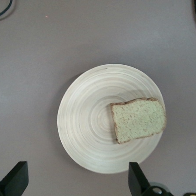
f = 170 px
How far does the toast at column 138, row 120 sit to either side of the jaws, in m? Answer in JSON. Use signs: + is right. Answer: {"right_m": 0.148}
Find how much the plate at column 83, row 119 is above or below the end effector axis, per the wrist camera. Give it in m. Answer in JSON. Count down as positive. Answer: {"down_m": -0.004}
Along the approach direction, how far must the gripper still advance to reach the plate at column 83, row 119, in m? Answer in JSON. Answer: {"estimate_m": 0.306}
